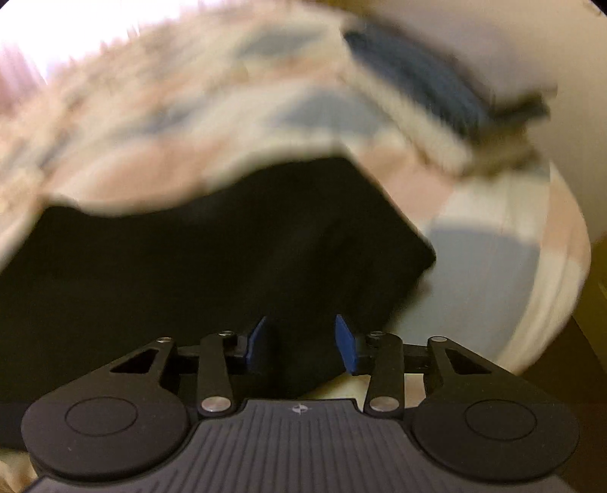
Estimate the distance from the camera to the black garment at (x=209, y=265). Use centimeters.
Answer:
18.6 cm
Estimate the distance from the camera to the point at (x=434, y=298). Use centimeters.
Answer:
18.5 cm
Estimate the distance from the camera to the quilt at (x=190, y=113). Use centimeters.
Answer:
36.4 cm
